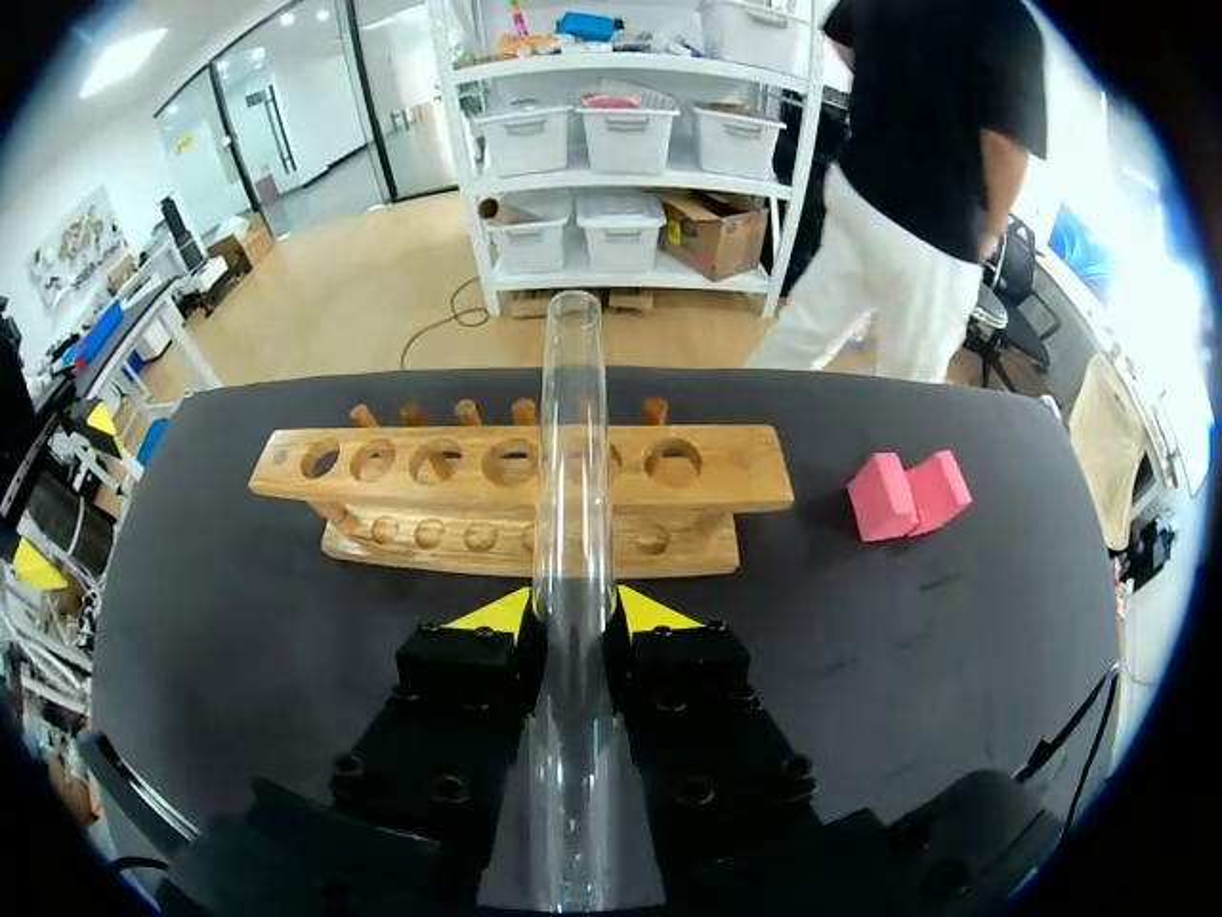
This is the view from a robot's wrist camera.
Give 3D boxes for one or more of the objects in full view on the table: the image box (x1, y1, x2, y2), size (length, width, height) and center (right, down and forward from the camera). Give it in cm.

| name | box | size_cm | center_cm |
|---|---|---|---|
| pink block | [848, 453, 918, 543] | [4.2, 2.9, 3.9] | [16.9, 2.9, 20.9] |

